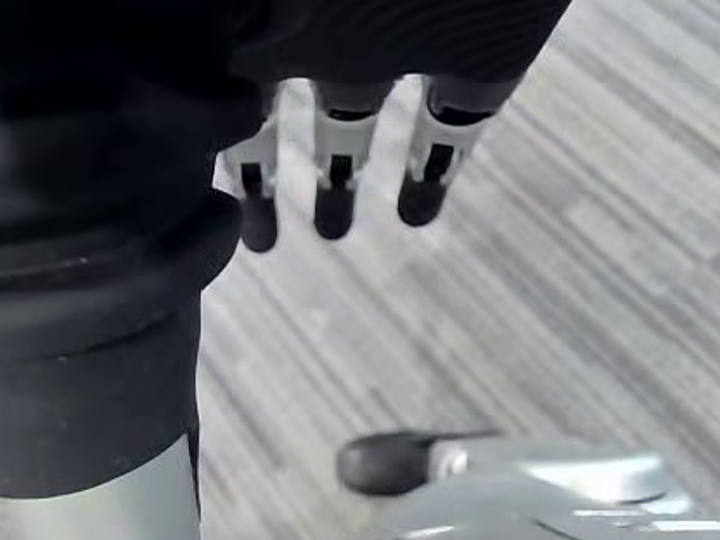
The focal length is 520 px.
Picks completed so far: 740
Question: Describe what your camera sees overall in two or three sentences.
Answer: Dark mechanical parts fill the upper left, with three dark-tipped fingers pointing down from the top and another dark-tipped, shiny pale part near the bottom. Behind them is a pale grey surface with long diagonal streaks. No object is being held between the fingers.

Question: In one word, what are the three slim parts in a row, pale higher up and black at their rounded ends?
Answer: Fingers

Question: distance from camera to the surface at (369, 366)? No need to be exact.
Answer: Approx. 0.55 m.

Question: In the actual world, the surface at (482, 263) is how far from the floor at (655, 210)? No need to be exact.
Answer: Approx. 0.18 m.

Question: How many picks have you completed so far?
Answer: I have completed 740 picks so far.

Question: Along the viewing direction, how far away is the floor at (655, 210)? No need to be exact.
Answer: Approx. 0.55 m.

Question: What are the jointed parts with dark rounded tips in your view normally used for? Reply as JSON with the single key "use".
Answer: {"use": "gripping and holding objects"}

